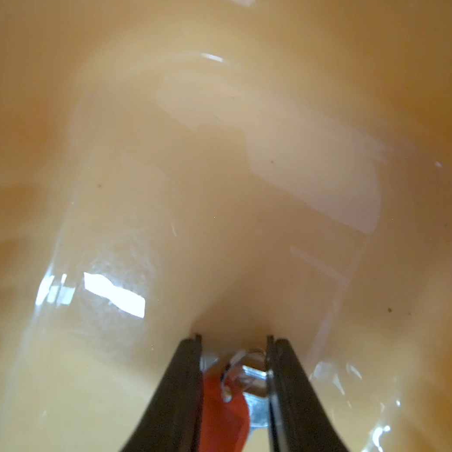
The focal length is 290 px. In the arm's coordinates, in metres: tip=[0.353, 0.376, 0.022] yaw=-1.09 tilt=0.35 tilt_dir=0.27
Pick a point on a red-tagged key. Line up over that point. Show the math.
Red-tagged key: pixel (226, 409)
Spot straight below the gripper: (241, 345)
Gap right in the picture: about -0.006 m
Gap up in the picture: about -0.015 m
Picture right, in the arm's axes = (cos(yaw), sin(yaw)) = (cos(-1.09), sin(-1.09)) = (0.462, -0.887)
Picture up, in the arm's axes = (-sin(yaw), cos(yaw)) = (0.887, 0.462)
Move = gap right * picture right + gap up * picture up = -0.006 * (0.462, -0.887) + (-0.015) * (0.887, 0.462) = (-0.016, -0.002) m
Target = tip + move = (0.353, 0.376) + (-0.016, -0.002) = (0.337, 0.374) m
Distance to move = sqrt((-0.016)^2 + (-0.002)^2) = 0.016 m
Lined up to begin with (within 0.02 m)? 0.016 < 0.02, so yes
